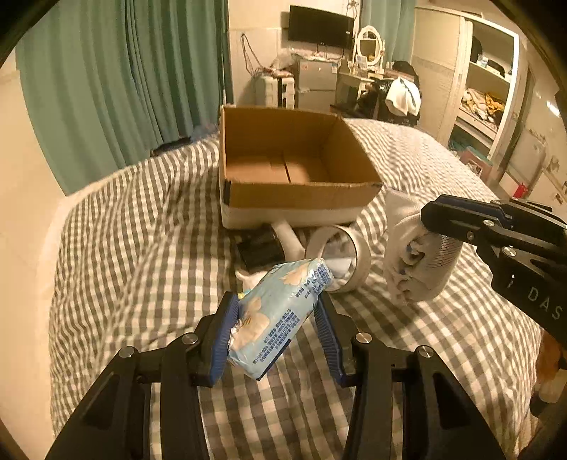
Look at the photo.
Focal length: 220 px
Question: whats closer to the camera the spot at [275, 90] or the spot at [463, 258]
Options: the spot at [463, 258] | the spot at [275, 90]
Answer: the spot at [463, 258]

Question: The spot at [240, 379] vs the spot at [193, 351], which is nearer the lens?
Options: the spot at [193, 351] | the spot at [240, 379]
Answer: the spot at [193, 351]

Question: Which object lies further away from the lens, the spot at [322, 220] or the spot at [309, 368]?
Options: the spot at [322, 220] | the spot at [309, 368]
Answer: the spot at [322, 220]

